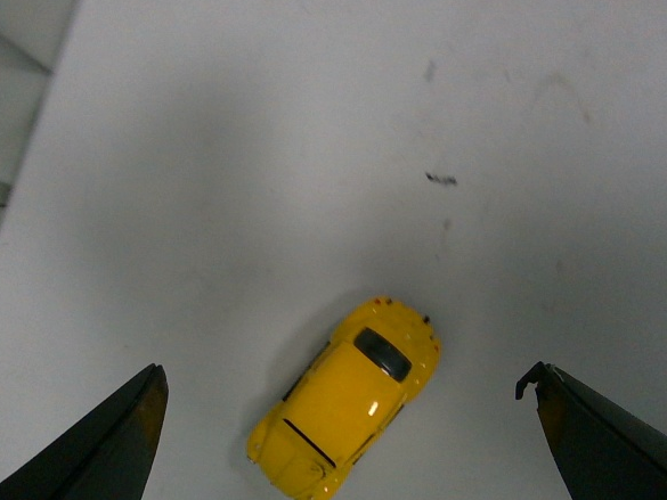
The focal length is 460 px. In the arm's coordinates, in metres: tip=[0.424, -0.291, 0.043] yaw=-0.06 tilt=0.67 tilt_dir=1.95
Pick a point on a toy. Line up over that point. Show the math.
Toy: at (347, 403)
Where the gripper would land: (387, 340)
Gap right in the picture ≈ -0.015 m
Gap up in the picture ≈ -0.025 m
Picture right, in the arm's axes = (cos(yaw), sin(yaw)) = (cos(-0.06), sin(-0.06)) = (0.998, -0.060)
Picture up, in the arm's axes = (-sin(yaw), cos(yaw)) = (0.060, 0.998)
Move = gap right · picture right + gap up · picture up = -0.015 · (0.998, -0.060) + (-0.025) · (0.060, 0.998) = (-0.016, -0.024) m
Target = tip + move = (0.424, -0.291) + (-0.016, -0.024) = (0.408, -0.315) m
Distance to move = √((-0.016)² + (-0.024)²) = 0.029 m
Lined up before moving (within 0.02 m)? 0.029 ≥ 0.02, so no
